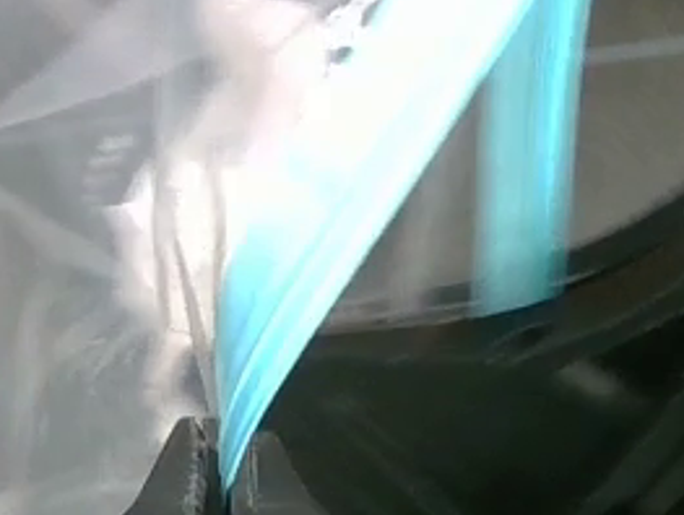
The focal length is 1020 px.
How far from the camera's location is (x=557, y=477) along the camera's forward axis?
0.553ft

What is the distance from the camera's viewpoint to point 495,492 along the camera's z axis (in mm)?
177

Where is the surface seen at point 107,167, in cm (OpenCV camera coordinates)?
(-7.0, -2.7, 30.4)

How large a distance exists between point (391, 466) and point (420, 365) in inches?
0.91

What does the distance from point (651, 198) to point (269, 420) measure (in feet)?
0.782

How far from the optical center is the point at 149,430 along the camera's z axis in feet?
0.956

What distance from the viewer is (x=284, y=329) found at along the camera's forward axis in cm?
11.6

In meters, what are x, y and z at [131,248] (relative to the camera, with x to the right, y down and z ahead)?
(-0.063, -0.002, 0.301)

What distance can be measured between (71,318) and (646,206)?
0.717ft

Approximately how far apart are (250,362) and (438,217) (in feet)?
0.766

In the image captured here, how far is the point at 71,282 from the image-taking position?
293 mm

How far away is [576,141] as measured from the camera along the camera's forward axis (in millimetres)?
386

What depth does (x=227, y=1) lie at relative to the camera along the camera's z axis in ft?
1.073

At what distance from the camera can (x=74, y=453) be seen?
283mm

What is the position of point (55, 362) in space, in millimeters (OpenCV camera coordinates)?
(-83, 30, 288)

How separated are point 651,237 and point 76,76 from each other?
0.634ft

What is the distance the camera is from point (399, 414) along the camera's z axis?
0.183 metres

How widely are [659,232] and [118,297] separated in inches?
6.77
